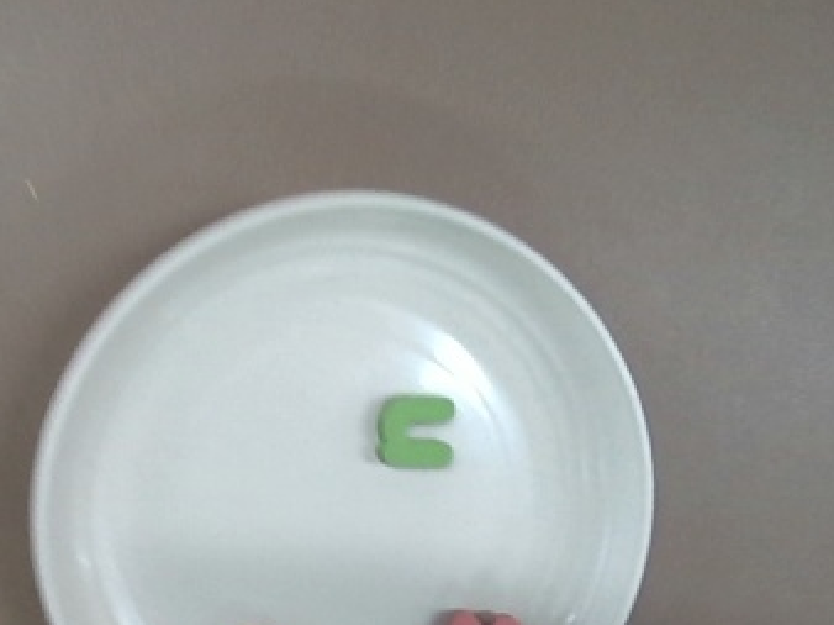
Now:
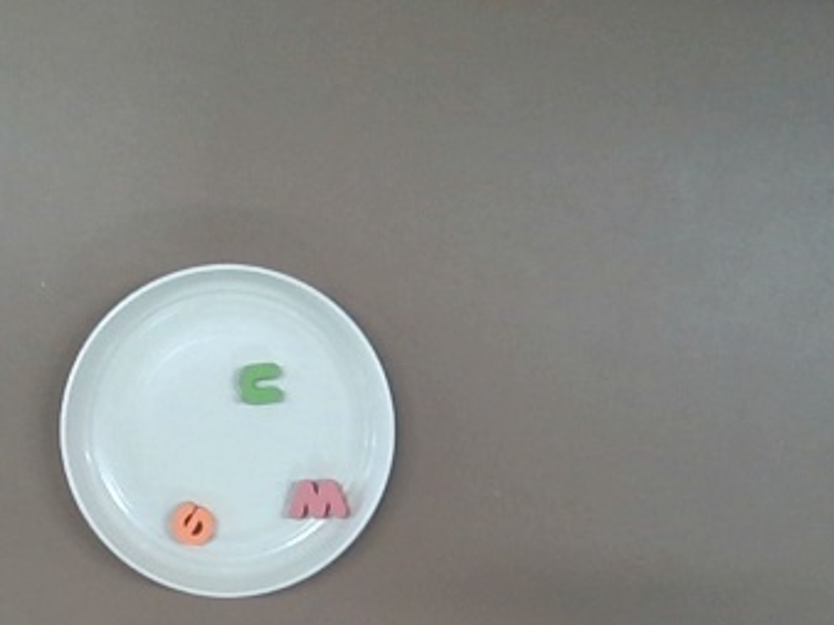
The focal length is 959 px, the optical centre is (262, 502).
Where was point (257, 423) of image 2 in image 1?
[394, 501]
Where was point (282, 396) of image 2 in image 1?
[447, 457]
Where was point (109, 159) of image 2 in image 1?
out of view
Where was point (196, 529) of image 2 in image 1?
out of view
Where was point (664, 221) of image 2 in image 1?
out of view
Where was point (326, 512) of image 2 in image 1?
out of view
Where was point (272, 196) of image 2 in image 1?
[474, 89]
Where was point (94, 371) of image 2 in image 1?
[110, 373]
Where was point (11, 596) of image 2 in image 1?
out of view
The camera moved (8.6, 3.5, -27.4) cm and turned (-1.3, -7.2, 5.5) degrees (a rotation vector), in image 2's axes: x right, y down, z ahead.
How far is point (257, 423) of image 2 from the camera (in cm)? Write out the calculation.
In image 1: (394, 501)
Lens distortion: small
Corrected for the turn = (394, 501) rotated by (1.3, 7.2, -5.5) degrees = (518, 460)
Disparity in x = 518 - 257 = 261 px
Pixels from centre = 518 - 262 = 256 px
Depth = (focal length * move right - pixels from centre * move ahead) / disparity = (959 * 8.6 - 256 * (-27.4)) / 261 = (8247.4 - (-7014.4)) / 261 = 15261.8 / 261 = 58.5 cm
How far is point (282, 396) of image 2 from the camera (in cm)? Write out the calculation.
In image 1: (447, 457)
Lens distortion: small
Corrected for the turn = (447, 457) rotated by (1.3, 7.2, -5.5) degrees = (570, 409)
Disparity in x = 570 - 282 = 288 px
Pixels from centre = 570 - 262 = 308 px
Depth = (focal length * move right - pixels from centre * move ahead) / disparity = (959 * 8.6 - 308 * (-27.4)) / 288 = (8247.4 - (-8439.2)) / 288 = 16686.6 / 288 = 57.9 cm
